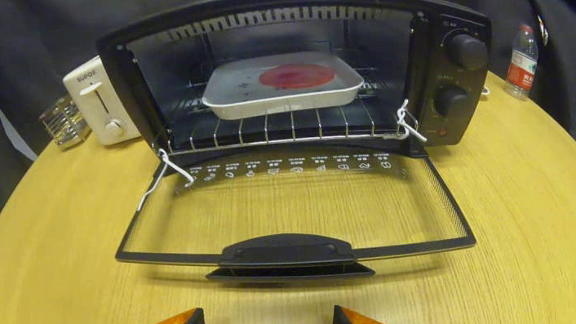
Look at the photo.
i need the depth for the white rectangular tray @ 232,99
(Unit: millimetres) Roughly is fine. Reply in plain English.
234 millimeters.
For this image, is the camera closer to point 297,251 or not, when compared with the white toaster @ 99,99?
yes
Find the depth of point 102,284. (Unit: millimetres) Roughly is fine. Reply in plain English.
It's 180 millimeters away.
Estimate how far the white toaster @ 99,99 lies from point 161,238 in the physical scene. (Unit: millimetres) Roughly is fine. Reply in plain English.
About 238 millimeters.
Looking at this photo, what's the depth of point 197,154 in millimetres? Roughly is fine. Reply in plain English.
Depth: 253 millimeters.
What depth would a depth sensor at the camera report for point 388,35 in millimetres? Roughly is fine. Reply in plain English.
Point 388,35 sits about 230 millimeters away.
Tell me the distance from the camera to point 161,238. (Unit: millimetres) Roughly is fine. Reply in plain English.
Approximately 217 millimeters.
